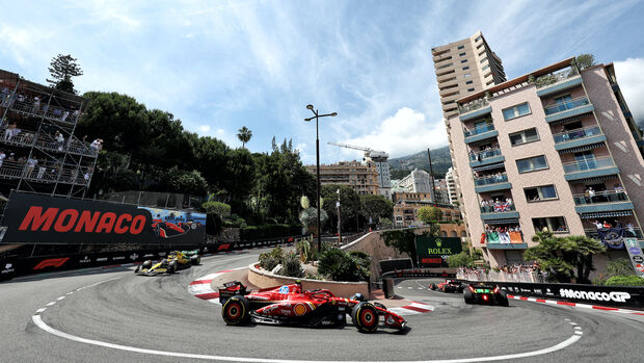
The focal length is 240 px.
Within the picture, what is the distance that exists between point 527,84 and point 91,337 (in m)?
36.5

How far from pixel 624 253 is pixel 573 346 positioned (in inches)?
916

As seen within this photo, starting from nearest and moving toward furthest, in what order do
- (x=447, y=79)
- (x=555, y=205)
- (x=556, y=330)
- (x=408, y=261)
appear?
(x=556, y=330), (x=555, y=205), (x=408, y=261), (x=447, y=79)

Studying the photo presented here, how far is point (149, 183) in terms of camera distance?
119ft

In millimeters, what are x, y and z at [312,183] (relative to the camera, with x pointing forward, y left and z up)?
(62219, 2543, -535)

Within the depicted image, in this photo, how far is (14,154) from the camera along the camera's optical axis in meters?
24.0

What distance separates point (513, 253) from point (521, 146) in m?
10.9

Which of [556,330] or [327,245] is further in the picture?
[327,245]

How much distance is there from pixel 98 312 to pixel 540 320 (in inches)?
537

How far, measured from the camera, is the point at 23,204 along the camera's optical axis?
1731 centimetres

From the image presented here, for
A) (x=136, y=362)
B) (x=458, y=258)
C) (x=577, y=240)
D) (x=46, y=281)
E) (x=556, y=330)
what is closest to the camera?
(x=136, y=362)

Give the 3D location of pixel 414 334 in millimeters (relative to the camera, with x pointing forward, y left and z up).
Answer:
(5930, -2284, -3751)

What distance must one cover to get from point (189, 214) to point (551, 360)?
30187 mm

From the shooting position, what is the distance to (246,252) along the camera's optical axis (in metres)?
30.9

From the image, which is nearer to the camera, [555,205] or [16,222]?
[16,222]

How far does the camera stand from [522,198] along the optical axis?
2378 cm

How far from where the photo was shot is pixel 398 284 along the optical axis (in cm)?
2594

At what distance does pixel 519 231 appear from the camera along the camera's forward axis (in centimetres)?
2339

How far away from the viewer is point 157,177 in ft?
123

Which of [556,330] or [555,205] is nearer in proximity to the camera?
[556,330]

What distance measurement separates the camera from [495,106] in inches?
1066

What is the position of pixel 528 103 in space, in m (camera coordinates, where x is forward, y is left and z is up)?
(25.17, -21.50, 8.12)

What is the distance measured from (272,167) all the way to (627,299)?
170ft
